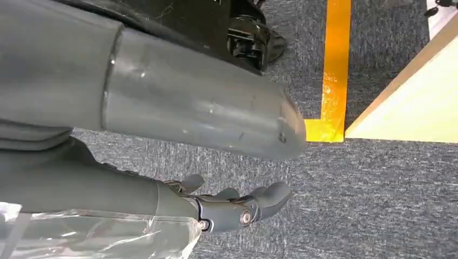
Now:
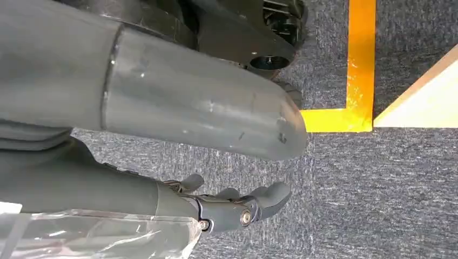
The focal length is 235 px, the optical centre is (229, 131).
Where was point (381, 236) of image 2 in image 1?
[349, 240]
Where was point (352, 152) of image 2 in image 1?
[325, 161]
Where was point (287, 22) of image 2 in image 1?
[253, 47]
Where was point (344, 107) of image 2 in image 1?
[318, 117]
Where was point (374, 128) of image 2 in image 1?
[345, 138]
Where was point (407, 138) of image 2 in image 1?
[374, 149]
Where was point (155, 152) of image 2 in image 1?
[137, 156]
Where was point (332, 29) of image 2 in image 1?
[310, 43]
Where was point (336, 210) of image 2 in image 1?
[308, 216]
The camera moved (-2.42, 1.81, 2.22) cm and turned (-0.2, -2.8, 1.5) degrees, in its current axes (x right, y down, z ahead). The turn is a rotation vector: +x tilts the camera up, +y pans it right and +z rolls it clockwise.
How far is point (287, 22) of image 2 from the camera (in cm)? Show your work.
In image 1: (253, 47)
Lens distortion: small
With the camera's turn undone = (253, 47) rotated by (0.2, 2.8, -1.5) degrees = (262, 45)
Disparity in x = 262 - 287 = -25 px
Pixels from centre = 262 - 229 = 33 px
Depth = (focal length × move right - pixels from centre × move ahead) / disparity = (235 × (-2.42) - 33 × 2.22) / (-25) = (-568.7 - 73.26) / (-25) = -641.96 / (-25) = 25.7 cm
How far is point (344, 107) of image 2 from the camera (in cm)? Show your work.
In image 1: (318, 117)
Lens distortion: small
With the camera's turn undone = (318, 117) rotated by (0.2, 2.8, -1.5) degrees = (331, 113)
Disparity in x = 331 - 344 = -13 px
Pixels from centre = 331 - 229 = 102 px
Depth = (focal length × move right - pixels from centre × move ahead) / disparity = (235 × (-2.42) - 102 × 2.22) / (-13) = (-568.7 - 226.44) / (-13) = -795.14 / (-13) = 61.2 cm
